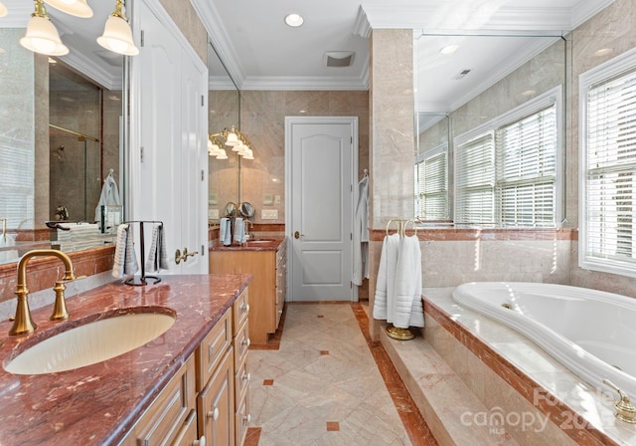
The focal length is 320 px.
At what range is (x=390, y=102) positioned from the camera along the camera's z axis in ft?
8.87

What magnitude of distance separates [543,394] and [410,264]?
4.29 feet

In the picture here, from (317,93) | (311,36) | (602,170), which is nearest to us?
(602,170)

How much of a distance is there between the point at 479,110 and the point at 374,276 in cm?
175

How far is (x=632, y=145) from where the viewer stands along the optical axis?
2123mm

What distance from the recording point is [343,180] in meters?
3.99

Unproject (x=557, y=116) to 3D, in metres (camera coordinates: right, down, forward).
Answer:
(2.03, -0.90, 2.68)

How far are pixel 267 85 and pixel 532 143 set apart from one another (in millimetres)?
2930

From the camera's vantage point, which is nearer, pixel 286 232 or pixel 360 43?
pixel 360 43

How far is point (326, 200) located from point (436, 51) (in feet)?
6.44

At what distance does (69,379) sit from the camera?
0.61 m

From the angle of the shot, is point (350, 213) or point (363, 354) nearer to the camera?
point (363, 354)

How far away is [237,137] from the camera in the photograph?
3203 mm

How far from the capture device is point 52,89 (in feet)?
3.62

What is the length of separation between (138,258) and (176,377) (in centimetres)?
107

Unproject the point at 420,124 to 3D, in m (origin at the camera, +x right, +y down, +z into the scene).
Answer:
(0.89, -0.85, 2.73)

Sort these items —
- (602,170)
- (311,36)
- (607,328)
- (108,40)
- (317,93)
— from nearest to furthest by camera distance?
(108,40), (607,328), (602,170), (311,36), (317,93)

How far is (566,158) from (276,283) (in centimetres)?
272

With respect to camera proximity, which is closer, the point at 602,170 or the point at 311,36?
the point at 602,170

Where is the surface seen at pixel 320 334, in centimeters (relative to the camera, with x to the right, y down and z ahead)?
(2, 106, 302)

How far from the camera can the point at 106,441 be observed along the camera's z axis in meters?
0.46

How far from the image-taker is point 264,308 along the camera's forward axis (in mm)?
2807

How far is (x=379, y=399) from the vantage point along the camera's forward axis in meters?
1.97
